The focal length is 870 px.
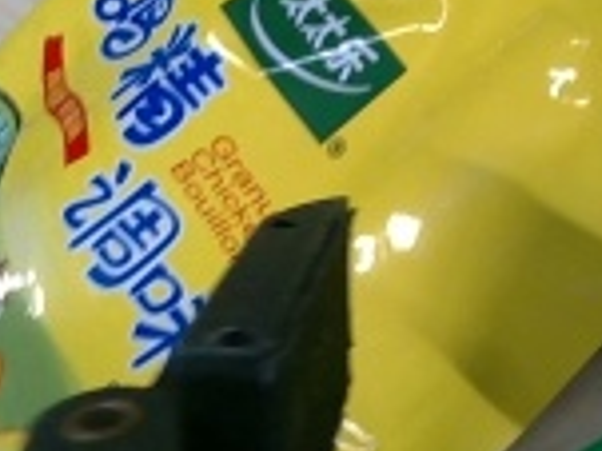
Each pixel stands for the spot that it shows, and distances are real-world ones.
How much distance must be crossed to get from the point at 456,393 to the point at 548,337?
0.049ft

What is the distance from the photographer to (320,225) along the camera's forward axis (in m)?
0.095

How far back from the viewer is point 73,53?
0.181 m

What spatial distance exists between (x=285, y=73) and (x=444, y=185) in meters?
0.037

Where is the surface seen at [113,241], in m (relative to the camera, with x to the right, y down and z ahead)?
(-0.031, 0.003, 0.157)

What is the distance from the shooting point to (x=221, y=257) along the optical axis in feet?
0.477

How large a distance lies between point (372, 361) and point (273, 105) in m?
0.046

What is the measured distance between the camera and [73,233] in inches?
6.37

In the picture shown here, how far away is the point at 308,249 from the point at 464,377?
4.1 centimetres

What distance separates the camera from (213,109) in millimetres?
152

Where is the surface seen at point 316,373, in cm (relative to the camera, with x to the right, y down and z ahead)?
(0.2, 1.4, 8.4)

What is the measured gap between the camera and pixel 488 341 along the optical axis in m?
0.117

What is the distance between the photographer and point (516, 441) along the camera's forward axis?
0.402 ft

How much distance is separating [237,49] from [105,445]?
9.7 centimetres

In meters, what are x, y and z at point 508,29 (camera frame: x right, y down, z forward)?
(0.031, -0.029, 0.126)

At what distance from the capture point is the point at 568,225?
11.4 cm

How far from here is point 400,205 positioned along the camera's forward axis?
0.425 feet
